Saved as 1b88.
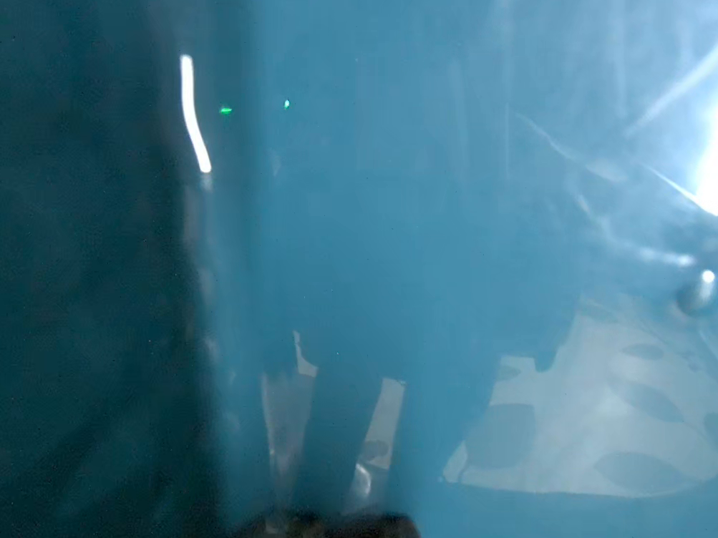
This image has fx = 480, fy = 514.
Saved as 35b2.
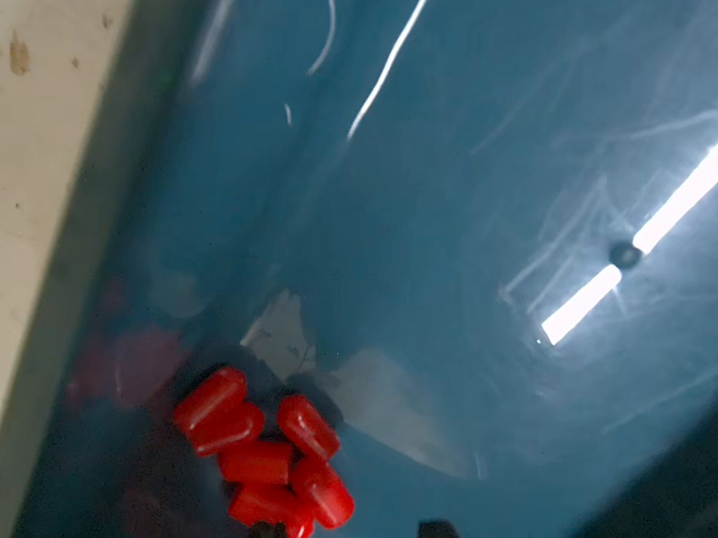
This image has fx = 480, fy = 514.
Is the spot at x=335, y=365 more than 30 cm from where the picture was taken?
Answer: nope
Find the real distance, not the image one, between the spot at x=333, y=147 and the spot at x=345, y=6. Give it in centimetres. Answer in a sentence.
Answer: As the crow flies, the spot at x=333, y=147 to the spot at x=345, y=6 is 2.6 cm.
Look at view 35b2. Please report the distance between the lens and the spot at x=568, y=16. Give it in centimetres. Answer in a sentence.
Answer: Judging by eye, the spot at x=568, y=16 is 9.3 cm from the camera.
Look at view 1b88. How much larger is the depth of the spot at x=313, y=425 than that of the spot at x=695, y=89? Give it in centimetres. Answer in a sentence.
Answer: Seen from the camera, the spot at x=313, y=425 lies further off than the spot at x=695, y=89 by about 2.9 cm.
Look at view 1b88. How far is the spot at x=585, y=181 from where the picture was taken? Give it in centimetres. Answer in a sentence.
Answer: The estimated depth of the spot at x=585, y=181 from the camera is 6.1 cm.
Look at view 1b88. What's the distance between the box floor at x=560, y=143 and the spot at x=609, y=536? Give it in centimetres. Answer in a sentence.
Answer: The spot at x=609, y=536 lies at a distance from the box floor at x=560, y=143 of about 7.0 cm.
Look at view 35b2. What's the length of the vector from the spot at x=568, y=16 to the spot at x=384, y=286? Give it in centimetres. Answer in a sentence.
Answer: The estimated distance from the spot at x=384, y=286 to the spot at x=568, y=16 is 6.3 cm.
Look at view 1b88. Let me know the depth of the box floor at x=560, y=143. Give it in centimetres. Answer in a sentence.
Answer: Measured from the camera, the box floor at x=560, y=143 is 6.0 cm away.
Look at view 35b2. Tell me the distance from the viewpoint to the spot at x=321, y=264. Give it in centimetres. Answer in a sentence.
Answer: The distance from the camera to the spot at x=321, y=264 is 11.3 cm.
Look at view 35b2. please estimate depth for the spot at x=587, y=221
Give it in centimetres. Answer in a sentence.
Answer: The depth of the spot at x=587, y=221 is 10.6 cm.
